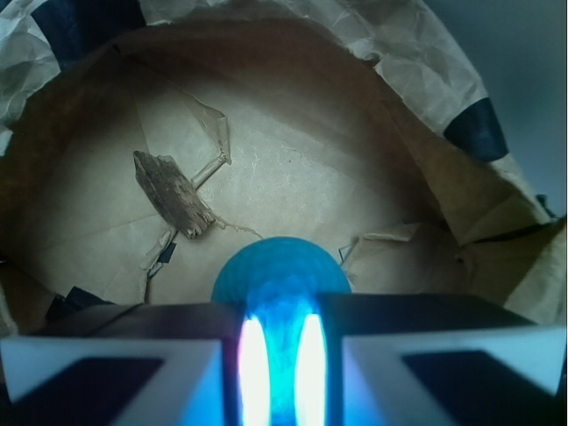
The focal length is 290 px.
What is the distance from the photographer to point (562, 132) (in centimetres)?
22.2

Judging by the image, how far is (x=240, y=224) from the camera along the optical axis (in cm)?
19.1

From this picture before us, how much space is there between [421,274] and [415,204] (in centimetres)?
4.6

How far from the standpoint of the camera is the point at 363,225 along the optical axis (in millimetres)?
195

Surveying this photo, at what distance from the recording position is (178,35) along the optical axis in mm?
185

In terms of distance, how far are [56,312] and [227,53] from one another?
203 millimetres

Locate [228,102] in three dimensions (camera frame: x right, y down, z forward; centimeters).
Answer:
(-2.7, -7.6, 19.2)

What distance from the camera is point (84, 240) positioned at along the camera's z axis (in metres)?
0.182

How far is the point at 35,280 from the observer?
7.00 inches

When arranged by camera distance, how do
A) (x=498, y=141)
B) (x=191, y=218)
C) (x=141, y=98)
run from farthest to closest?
(x=141, y=98), (x=191, y=218), (x=498, y=141)

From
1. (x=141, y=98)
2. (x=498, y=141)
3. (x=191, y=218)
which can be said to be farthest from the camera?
(x=141, y=98)

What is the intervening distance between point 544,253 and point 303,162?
138 mm

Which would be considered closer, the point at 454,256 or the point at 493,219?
the point at 493,219

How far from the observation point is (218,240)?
0.190 meters

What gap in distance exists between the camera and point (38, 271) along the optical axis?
178 millimetres

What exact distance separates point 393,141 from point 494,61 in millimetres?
131

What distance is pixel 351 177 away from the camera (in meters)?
0.195

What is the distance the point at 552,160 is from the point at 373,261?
187mm

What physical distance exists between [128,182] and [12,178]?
0.070 metres

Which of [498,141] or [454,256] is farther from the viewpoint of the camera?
[454,256]

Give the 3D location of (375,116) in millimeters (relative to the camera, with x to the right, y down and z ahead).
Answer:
(70, -66, 190)

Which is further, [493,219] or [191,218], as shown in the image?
[191,218]

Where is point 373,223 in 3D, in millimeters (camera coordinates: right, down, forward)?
(69, 4, 195)
